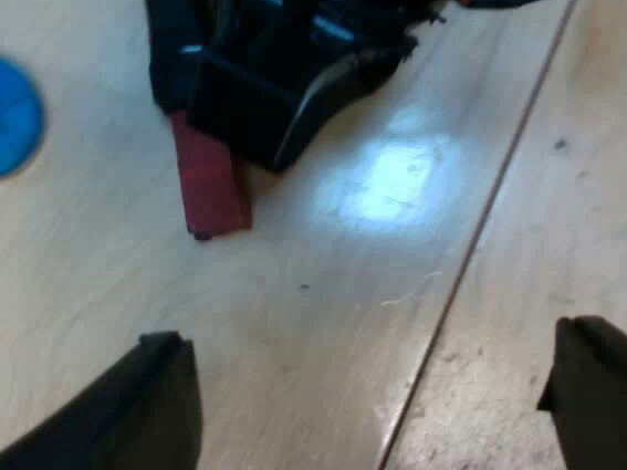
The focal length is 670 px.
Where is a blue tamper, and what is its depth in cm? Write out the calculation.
Position in the image: (17, 116)
Endpoints: (22, 68), (22, 165)
Span in the image = 165 - 68 = 97 px
True span: about 3.6 cm
Depth = focal length * true span / span in the image = 670 * 3.6 / 97 = 24.9 cm
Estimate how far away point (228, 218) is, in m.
0.238
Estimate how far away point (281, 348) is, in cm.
26.2
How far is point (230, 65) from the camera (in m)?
0.166
